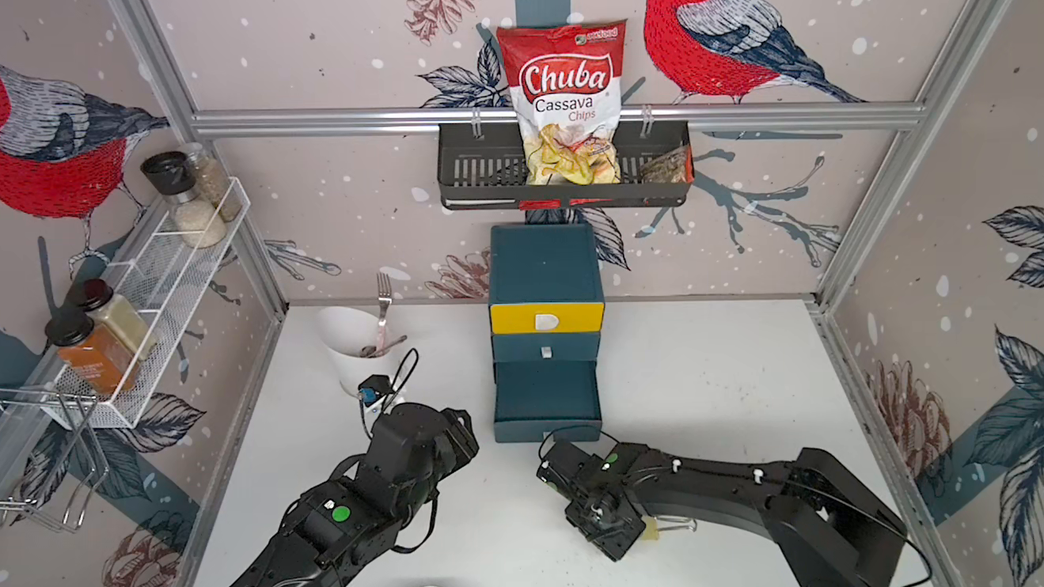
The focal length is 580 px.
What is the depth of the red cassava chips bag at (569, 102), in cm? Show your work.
Opposite edges: (514, 102), (624, 102)
Actual span ~ 16.2 cm
Apparent span = 624 - 514 = 110 px
Depth = focal length * actual span / apparent span = 580 * 16.2 / 110 = 85.4 cm
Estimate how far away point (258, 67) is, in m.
0.91
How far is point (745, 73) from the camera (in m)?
0.93
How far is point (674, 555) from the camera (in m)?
0.88
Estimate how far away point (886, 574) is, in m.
0.48
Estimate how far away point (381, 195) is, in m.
1.10
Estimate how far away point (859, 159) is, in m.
1.06
